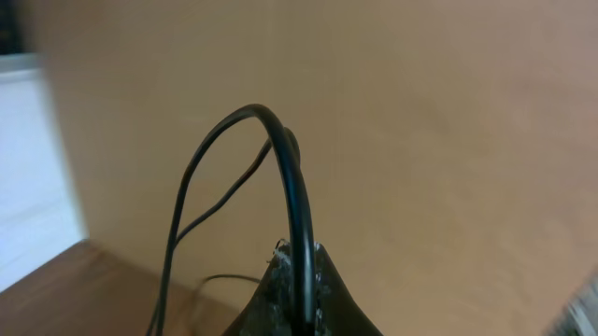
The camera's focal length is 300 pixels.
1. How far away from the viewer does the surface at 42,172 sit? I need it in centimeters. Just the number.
53.7
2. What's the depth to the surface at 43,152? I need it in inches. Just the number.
20.8
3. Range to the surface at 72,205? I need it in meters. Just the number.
0.607
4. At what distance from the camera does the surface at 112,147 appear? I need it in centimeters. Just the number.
49.9
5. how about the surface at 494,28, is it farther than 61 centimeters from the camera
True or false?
False
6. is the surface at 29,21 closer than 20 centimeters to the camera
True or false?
False
